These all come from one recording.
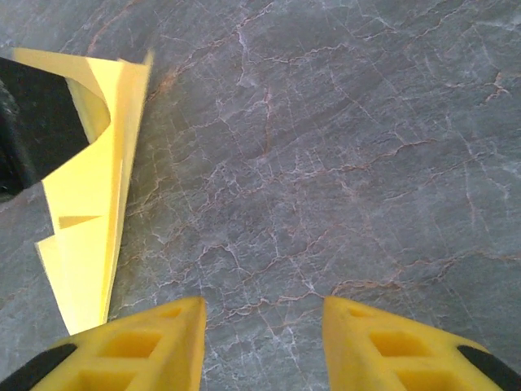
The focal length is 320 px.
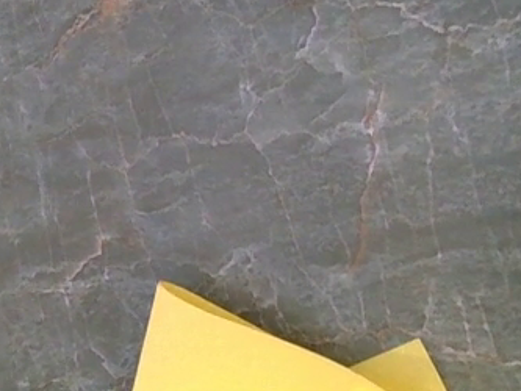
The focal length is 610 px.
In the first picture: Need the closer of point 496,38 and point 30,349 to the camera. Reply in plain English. Between point 496,38 and point 30,349, the one more in the foreground is point 496,38.
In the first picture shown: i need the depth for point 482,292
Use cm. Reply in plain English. From where the picture was taken, point 482,292 is about 12 centimetres away.
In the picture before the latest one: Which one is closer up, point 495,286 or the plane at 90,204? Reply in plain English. Of point 495,286 and the plane at 90,204, nearest the camera position is point 495,286.
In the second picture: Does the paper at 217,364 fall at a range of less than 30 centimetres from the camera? yep
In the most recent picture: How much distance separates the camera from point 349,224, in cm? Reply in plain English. Measured from the camera, point 349,224 is 15 centimetres away.
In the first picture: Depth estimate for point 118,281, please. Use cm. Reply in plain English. The distance from the camera to point 118,281 comes out to 20 centimetres.
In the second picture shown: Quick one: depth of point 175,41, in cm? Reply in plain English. The distance from the camera to point 175,41 is 17 centimetres.
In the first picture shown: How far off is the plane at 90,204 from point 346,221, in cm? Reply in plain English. From point 346,221 to the plane at 90,204 it is 14 centimetres.
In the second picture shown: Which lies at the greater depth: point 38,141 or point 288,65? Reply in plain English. Of point 38,141 and point 288,65, the one with the larger depth is point 38,141.
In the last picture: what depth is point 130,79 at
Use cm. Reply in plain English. The distance from the camera to point 130,79 is 17 centimetres.
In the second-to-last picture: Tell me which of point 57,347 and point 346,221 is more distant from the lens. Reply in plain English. Looking at point 57,347 and point 346,221, the one further back is point 346,221.
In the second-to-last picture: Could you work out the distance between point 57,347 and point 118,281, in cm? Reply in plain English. The distance of point 57,347 from point 118,281 is about 15 centimetres.
